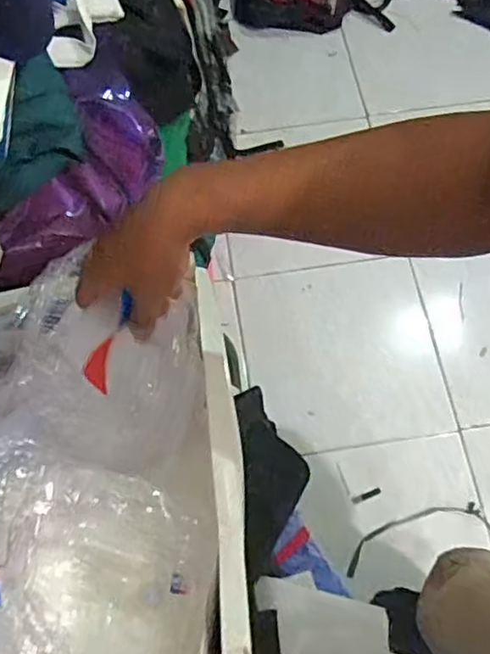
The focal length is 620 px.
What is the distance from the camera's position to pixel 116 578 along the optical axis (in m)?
0.57

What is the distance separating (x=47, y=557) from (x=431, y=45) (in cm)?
162.4

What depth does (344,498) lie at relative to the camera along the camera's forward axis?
122.2 cm

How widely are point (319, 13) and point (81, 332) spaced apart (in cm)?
142.0

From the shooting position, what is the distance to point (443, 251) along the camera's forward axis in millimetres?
403

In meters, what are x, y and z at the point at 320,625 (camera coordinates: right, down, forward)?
(0.083, 0.325, 0.716)

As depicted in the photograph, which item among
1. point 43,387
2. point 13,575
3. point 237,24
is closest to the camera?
point 13,575

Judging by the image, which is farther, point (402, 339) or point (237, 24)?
point (237, 24)

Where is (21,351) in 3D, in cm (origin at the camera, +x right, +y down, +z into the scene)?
(-20.0, 2.1, 55.9)

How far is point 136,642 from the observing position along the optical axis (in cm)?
54.5

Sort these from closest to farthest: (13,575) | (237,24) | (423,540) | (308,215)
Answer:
(308,215) < (13,575) < (423,540) < (237,24)

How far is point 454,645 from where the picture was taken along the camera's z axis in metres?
0.69

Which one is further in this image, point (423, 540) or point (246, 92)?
point (246, 92)

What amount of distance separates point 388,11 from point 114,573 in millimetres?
1621

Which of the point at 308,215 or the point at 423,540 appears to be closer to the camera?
the point at 308,215

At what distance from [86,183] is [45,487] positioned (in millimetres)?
282

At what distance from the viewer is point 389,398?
50.97 inches

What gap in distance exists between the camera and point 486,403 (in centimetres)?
131.5

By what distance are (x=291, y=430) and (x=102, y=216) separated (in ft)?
2.46

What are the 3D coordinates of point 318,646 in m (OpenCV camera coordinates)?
(0.080, 0.344, 0.711)

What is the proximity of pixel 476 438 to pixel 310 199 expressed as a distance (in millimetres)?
999

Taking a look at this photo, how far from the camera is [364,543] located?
3.900 ft

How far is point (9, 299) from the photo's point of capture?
57.3 centimetres
